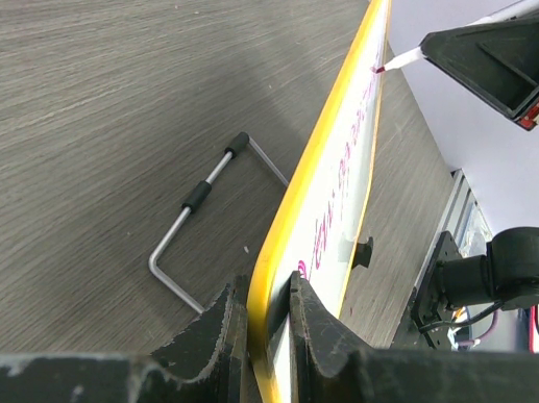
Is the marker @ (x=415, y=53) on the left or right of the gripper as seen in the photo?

Right

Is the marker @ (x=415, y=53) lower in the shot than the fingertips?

No

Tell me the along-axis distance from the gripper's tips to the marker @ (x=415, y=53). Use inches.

7.7 inches

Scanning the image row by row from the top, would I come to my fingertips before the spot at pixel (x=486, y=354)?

Yes

